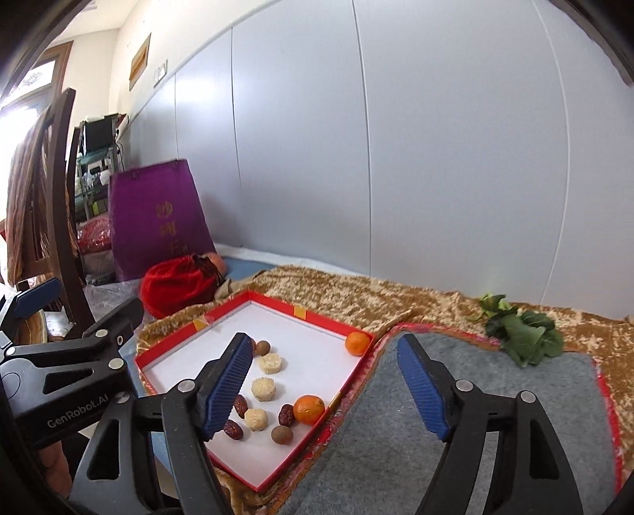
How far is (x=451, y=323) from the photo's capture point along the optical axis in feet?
1.215

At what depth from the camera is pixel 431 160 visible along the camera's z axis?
1.214ft

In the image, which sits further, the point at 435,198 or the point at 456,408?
the point at 435,198

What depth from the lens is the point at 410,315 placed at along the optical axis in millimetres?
389

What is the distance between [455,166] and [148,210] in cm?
62.5

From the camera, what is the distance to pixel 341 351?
344 millimetres

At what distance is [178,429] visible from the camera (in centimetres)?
5.0

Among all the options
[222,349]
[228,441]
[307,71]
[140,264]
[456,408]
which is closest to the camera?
[456,408]

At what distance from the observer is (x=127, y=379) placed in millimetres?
66

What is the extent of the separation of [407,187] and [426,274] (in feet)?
0.588

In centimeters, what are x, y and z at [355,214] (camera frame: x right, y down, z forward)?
(6.6, -12.0, 50.0)

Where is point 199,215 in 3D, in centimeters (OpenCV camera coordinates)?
(-33.3, -15.1, 57.8)

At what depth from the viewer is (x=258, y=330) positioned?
1.274 feet

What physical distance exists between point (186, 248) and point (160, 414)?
0.569 m

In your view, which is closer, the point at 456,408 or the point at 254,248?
the point at 456,408

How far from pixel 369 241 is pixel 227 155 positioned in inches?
19.23

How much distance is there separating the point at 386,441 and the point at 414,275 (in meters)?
0.347

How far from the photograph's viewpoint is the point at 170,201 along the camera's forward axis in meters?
0.460

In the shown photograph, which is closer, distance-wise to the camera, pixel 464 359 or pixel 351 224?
pixel 464 359

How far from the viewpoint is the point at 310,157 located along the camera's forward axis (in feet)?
1.622

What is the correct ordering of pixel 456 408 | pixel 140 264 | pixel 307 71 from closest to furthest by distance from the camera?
pixel 456 408
pixel 307 71
pixel 140 264

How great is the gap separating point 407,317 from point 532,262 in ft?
0.892

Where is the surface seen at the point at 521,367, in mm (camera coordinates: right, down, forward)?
(277, 134, 237)
